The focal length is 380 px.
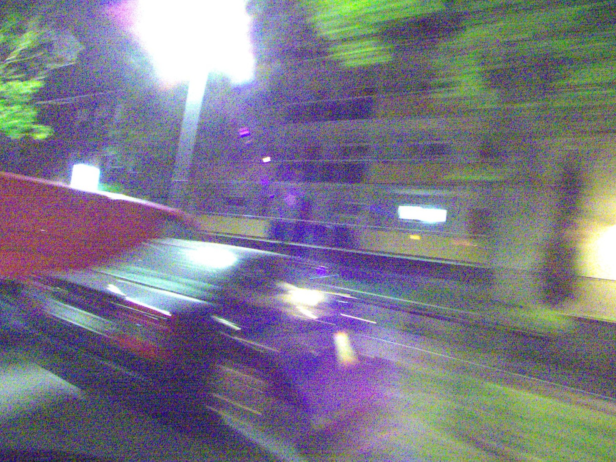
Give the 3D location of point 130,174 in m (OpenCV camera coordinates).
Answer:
(-10.71, -3.27, 22.51)

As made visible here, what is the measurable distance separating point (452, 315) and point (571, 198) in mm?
5110

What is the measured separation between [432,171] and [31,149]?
36344 mm

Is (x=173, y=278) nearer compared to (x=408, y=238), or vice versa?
(x=173, y=278)

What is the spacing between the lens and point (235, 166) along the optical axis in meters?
20.0

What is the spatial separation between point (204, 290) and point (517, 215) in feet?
11.2

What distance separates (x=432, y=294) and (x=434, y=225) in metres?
5.92

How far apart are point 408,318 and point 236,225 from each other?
12021mm

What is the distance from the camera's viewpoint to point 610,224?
37.9 ft

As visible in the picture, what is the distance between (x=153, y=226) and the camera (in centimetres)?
543

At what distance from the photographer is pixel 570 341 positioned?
25.7ft

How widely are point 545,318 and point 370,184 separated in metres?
8.75

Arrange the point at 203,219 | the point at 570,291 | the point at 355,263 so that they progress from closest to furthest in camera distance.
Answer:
the point at 570,291 → the point at 355,263 → the point at 203,219

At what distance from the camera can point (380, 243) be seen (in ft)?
52.2

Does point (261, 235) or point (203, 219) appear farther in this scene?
point (203, 219)

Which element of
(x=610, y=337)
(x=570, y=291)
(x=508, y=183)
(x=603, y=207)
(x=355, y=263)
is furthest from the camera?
(x=355, y=263)

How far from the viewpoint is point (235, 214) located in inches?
766

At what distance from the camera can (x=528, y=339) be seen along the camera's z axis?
8.19m

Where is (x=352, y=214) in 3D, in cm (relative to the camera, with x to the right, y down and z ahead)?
(212, -78, 1846)

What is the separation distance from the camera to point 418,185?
16650 mm

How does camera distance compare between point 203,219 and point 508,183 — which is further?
point 203,219

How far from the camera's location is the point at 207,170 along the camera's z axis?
68.4 feet

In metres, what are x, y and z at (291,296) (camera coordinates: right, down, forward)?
(-0.18, 0.65, 3.90)
